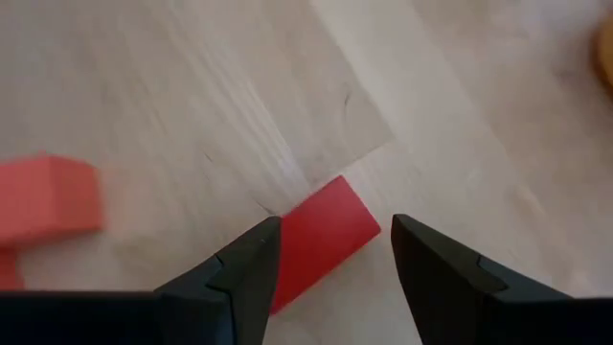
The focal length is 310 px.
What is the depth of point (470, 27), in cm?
16.3
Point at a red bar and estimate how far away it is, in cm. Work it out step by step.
Position in the image: (321, 235)
Edges: (285, 216), (328, 272)
Size in the image = √((328 - 285)² + (272 - 216)²) = 71 px
Real size ≈ 2.9 cm
Depth = focal length × real size / size in the image = 310 × 2.9 / 71 = 12.7 cm
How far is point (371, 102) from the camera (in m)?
0.155
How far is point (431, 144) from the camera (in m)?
0.154
